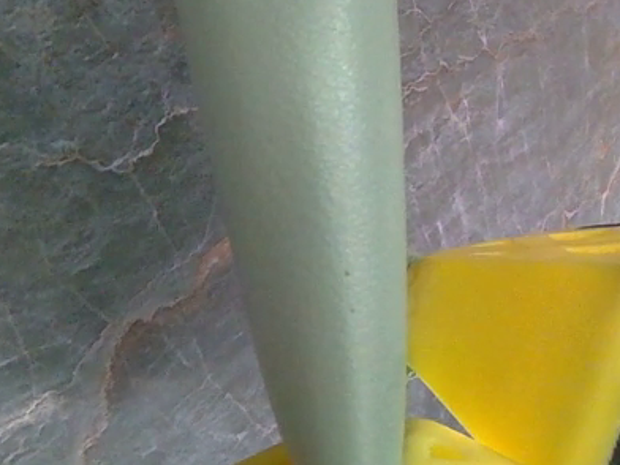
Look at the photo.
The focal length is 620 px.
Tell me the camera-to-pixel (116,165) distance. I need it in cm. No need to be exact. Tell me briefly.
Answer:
It's roughly 12 cm from the lens.
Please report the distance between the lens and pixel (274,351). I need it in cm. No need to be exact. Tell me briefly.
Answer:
6 cm or so.
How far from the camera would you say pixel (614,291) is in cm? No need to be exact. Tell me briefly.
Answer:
7 cm or so.
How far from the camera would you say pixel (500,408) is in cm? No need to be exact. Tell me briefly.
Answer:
I'd estimate 8 cm.
